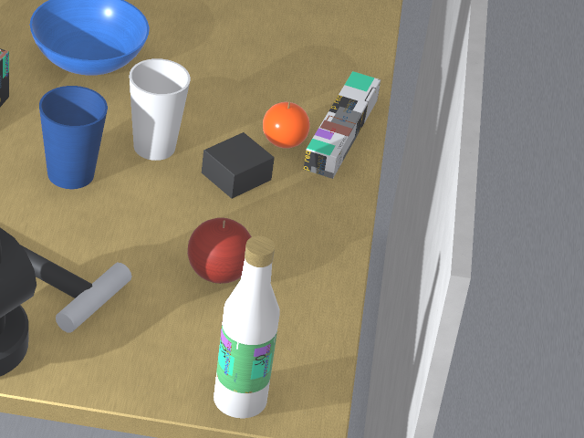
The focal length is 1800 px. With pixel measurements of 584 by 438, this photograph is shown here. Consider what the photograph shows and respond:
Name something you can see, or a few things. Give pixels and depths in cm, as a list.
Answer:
- box (341, 125): 235.4 cm
- cup (157, 106): 224.7 cm

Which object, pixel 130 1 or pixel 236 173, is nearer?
pixel 236 173

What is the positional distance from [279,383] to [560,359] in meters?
1.50

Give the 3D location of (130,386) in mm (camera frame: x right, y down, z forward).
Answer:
(-180, 187, 2015)

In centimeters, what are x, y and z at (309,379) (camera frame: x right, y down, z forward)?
(2.0, 18.2, 205.3)

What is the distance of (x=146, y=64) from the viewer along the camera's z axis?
7.501 ft

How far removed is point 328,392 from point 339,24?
28.74 inches

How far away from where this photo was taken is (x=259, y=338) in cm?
191.8

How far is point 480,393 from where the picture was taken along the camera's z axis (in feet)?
11.01

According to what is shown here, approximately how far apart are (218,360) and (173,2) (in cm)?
77.8

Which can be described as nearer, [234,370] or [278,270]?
[234,370]

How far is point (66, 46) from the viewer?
247.2cm

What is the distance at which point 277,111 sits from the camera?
7.655ft

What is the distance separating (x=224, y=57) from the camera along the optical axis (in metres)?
2.50

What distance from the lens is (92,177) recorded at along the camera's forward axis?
2268 mm

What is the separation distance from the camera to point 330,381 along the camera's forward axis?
6.738 ft

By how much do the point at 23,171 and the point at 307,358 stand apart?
18.20 inches
